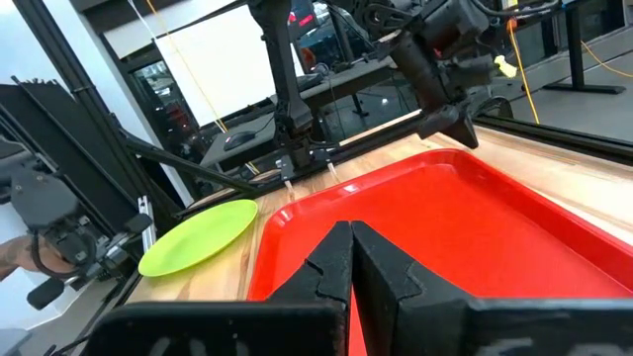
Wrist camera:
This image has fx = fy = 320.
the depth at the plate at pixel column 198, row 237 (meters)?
about 0.663 meters
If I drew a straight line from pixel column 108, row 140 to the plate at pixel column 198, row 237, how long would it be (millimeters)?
about 278 millimeters
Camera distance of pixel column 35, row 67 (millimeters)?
about 2360 millimeters
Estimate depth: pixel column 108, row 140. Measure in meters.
about 0.666 meters
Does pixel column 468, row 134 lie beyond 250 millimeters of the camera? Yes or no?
yes
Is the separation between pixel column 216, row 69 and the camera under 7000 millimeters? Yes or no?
yes
